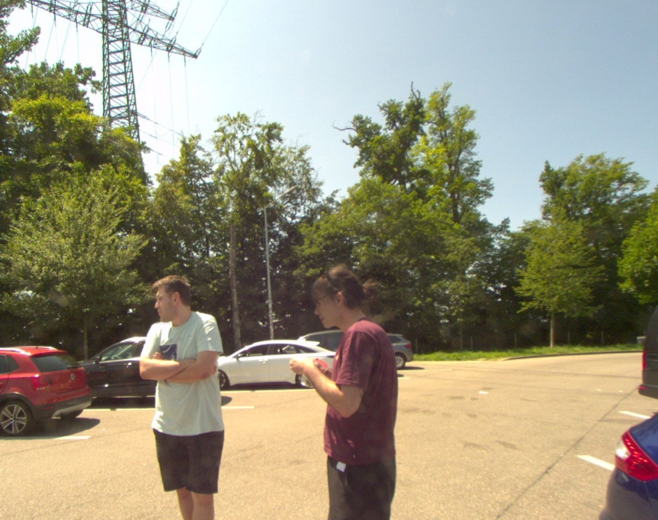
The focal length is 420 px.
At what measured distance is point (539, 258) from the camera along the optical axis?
2868 centimetres

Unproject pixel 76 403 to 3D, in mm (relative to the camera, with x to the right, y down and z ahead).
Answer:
(-4577, 2511, 6646)

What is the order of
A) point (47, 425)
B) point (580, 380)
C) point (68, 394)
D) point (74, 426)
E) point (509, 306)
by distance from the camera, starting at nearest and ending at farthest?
point (47, 425)
point (68, 394)
point (74, 426)
point (580, 380)
point (509, 306)

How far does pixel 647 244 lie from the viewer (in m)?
29.8

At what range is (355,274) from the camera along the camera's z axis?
28.1 meters

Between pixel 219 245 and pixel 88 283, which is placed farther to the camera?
pixel 219 245

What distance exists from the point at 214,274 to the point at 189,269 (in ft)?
12.0

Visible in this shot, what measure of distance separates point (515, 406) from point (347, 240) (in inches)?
959

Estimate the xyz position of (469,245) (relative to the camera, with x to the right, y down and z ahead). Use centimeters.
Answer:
(946, -78, 3170)

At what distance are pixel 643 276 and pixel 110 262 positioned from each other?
30512mm

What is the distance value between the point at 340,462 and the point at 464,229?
3651 cm

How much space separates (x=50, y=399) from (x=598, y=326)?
1702 inches

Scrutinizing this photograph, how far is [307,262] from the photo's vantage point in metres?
27.8

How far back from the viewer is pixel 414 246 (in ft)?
103

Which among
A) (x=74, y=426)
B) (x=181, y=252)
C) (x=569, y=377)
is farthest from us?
(x=181, y=252)

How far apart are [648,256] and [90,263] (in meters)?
31.0

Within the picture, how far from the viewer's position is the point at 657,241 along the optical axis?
2892cm

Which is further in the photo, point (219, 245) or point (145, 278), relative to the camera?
point (219, 245)

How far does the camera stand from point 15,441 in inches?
221

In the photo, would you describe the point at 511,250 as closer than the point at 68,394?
No

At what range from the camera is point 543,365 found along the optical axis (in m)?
19.5

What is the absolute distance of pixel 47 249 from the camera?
53.2ft

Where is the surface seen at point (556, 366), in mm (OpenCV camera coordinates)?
(9274, 4559, 18465)
